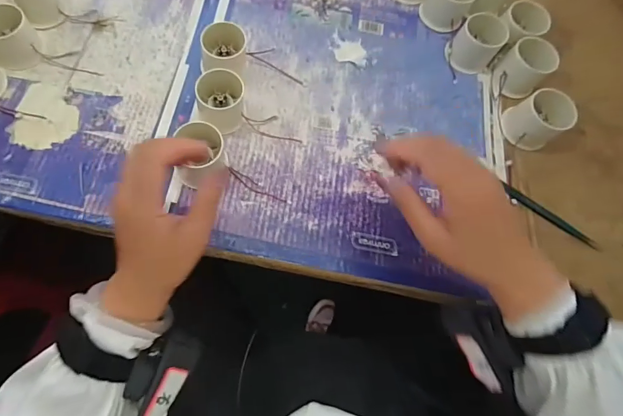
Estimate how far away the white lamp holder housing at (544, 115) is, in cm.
45.5
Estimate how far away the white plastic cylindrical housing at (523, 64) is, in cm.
47.8
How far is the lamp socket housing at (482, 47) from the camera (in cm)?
48.6
